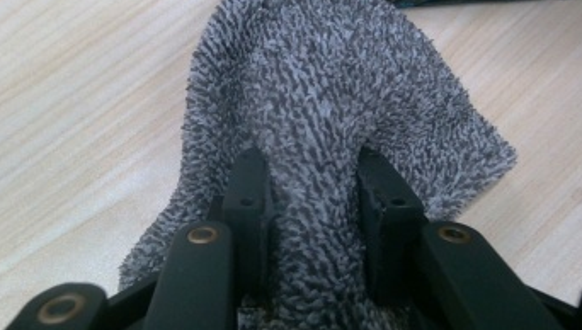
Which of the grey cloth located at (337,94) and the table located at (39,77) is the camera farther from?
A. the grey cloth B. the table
B
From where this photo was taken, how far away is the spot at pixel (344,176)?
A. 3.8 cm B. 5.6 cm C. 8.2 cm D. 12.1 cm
C
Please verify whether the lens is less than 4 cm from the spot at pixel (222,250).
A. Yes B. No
B
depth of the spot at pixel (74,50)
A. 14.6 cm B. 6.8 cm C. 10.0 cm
A
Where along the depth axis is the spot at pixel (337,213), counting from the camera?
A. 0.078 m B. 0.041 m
A
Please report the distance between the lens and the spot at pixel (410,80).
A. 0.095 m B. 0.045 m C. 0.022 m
A
